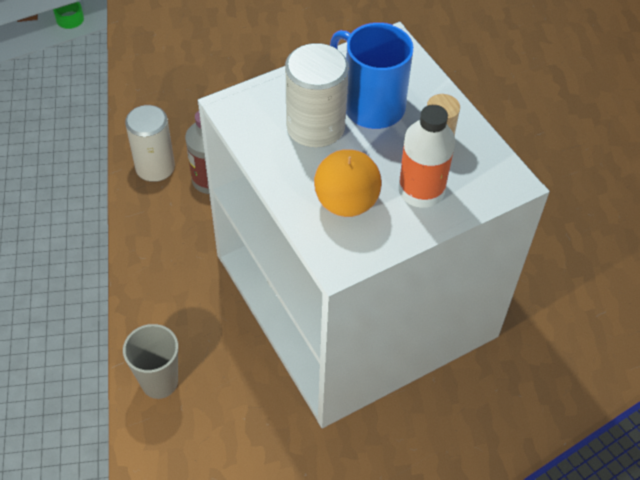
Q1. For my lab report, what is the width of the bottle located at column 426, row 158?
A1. 5.5 cm.

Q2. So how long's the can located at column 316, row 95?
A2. 12.5 cm.

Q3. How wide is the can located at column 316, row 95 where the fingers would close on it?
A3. 7.0 cm.

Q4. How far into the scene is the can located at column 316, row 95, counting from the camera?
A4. 109.0 cm.

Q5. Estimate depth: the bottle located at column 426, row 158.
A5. 104.8 cm.

